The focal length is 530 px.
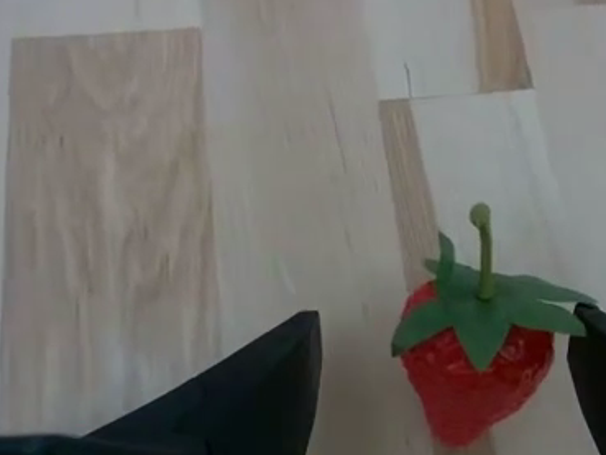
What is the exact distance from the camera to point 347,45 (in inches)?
5.76

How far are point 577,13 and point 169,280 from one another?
13.5 cm

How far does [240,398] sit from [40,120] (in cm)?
10.4

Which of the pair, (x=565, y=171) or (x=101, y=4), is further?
(x=101, y=4)

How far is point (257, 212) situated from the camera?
0.438 feet

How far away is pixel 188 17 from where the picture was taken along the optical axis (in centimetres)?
15.1

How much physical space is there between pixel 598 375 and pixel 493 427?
0.126 ft

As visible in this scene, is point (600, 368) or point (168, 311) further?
point (168, 311)

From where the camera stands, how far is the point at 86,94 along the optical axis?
0.475 feet

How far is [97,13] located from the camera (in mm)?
152

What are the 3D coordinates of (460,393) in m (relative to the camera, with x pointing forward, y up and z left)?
(0.095, -0.031, -0.029)

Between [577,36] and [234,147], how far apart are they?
10.2 centimetres

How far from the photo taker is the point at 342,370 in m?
0.12

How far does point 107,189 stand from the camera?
0.450 feet

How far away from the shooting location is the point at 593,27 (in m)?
0.14

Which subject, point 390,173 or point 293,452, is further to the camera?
point 390,173

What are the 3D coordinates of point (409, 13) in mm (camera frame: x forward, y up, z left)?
(149, 60, -30)

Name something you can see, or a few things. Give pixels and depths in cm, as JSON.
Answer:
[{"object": "strawberry", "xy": [478, 349], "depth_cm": 8.8}]
